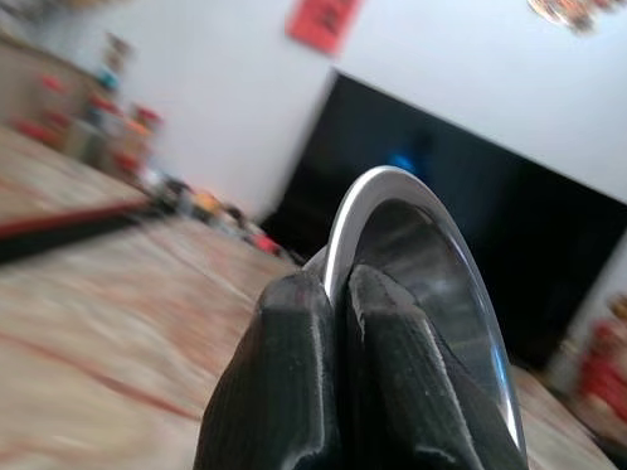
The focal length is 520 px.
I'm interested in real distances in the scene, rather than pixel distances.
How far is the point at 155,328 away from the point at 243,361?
51.0 cm

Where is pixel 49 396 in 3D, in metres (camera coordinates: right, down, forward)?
(-0.194, 0.119, 0.363)

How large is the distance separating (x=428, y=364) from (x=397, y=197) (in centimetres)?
9.1

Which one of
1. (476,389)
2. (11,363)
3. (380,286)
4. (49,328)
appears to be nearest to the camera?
(476,389)

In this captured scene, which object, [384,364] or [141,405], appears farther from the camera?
[141,405]

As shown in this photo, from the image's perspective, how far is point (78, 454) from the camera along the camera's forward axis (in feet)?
1.048

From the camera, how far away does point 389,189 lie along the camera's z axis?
0.144 meters

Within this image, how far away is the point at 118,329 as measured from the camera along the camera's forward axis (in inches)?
19.91

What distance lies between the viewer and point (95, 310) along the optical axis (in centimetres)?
52.3

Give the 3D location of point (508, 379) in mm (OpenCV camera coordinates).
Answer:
(70, 52, 186)

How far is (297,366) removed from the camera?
0.063 m

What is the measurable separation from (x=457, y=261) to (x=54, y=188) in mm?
892

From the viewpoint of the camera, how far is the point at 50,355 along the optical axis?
413 millimetres

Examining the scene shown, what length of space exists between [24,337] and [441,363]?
1.472 ft

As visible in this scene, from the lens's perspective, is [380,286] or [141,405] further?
[141,405]

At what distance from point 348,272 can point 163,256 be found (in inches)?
29.76

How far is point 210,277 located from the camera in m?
0.807

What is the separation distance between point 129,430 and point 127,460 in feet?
0.112

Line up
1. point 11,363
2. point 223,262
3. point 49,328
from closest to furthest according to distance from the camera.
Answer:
point 11,363
point 49,328
point 223,262

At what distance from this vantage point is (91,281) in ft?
1.939

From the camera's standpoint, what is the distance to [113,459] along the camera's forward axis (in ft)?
1.083

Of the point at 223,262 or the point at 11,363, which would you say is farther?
the point at 223,262

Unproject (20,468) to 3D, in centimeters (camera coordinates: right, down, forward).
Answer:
(-17.4, 13.9, 29.0)
